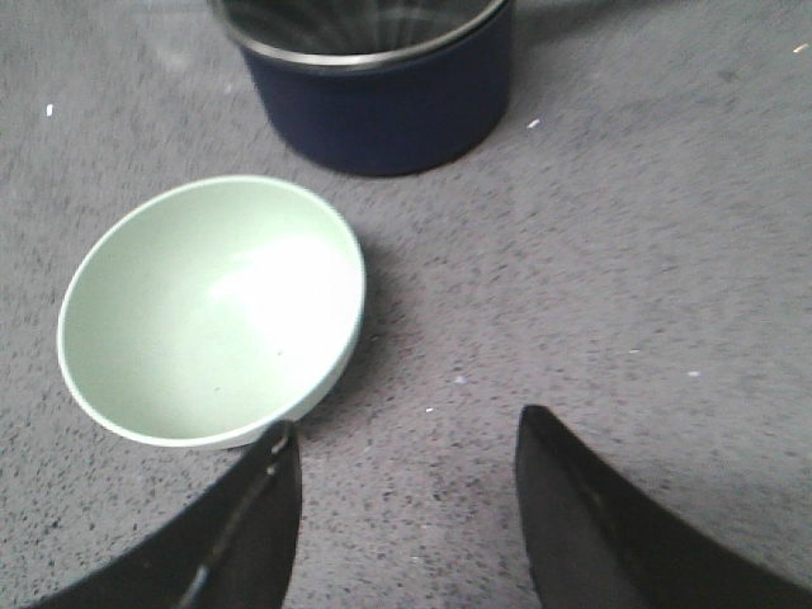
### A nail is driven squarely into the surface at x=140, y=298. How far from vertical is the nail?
64°

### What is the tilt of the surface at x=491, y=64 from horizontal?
89°

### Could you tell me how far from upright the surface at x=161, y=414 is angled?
29°

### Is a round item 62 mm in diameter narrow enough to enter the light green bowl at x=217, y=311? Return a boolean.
true

